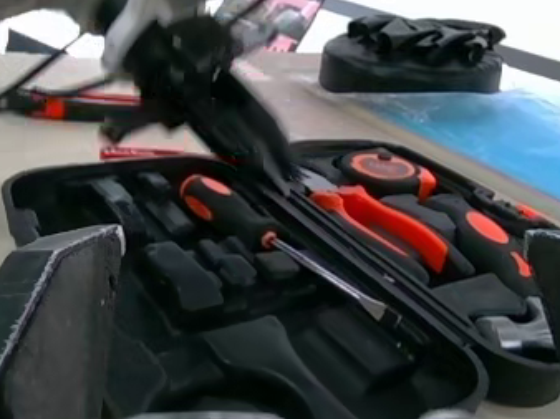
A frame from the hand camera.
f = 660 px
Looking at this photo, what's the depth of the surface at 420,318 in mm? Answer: 286 millimetres.
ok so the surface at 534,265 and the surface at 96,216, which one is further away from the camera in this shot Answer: The surface at 96,216.
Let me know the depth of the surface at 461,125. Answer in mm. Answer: 607 millimetres.
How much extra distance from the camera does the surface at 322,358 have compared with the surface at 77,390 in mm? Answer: 182 millimetres.
